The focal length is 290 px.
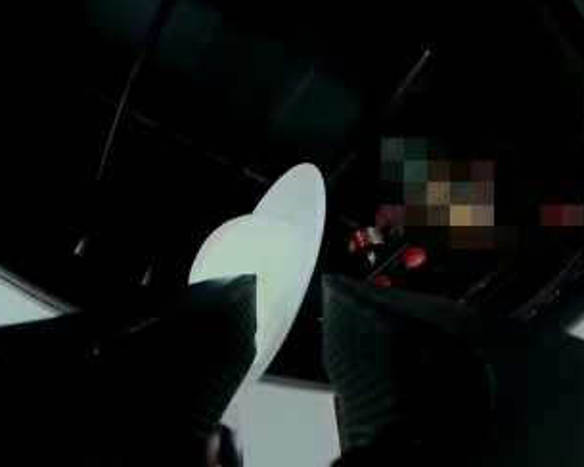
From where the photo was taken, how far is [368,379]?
0.086 meters

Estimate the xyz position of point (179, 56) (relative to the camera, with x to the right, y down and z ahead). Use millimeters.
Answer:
(-159, -236, 331)

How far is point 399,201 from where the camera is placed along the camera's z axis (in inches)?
15.35

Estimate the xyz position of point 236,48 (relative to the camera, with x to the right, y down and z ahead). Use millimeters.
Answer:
(-75, -242, 327)

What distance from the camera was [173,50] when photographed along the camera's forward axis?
32.4 cm

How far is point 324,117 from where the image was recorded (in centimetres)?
39.5

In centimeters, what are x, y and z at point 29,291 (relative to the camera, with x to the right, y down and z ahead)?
(-21.6, 6.4, 20.2)

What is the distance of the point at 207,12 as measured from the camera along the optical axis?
11.49 inches

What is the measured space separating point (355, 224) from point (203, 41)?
0.360m

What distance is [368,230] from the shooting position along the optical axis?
44.6cm

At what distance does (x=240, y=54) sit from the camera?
13.11 inches

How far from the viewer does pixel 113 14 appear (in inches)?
11.07

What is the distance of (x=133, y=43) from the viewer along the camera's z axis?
31.3cm
